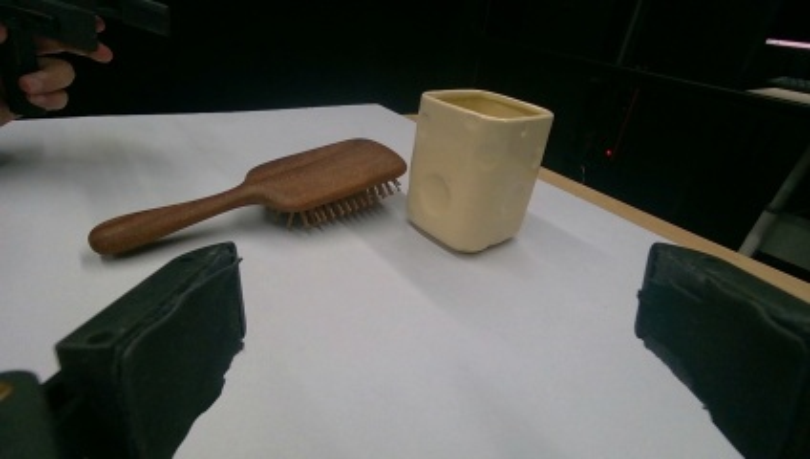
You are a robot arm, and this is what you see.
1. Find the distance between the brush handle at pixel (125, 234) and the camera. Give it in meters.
roughly 0.263 m
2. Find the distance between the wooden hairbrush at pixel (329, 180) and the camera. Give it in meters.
roughly 0.320 m
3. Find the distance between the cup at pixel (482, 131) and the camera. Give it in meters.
roughly 0.272 m
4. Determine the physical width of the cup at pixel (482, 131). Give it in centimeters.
roughly 9.7 cm
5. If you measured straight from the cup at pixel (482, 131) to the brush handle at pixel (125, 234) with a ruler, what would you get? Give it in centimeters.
roughly 23.9 cm
